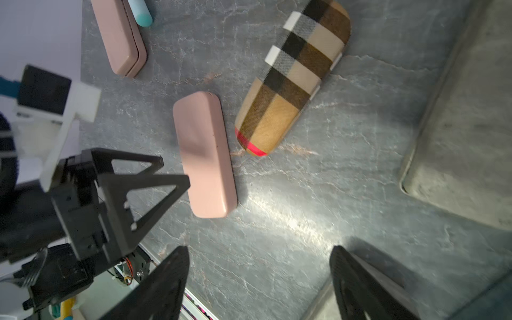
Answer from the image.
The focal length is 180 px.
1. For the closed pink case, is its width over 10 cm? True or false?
False
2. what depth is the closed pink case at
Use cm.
24.1 cm
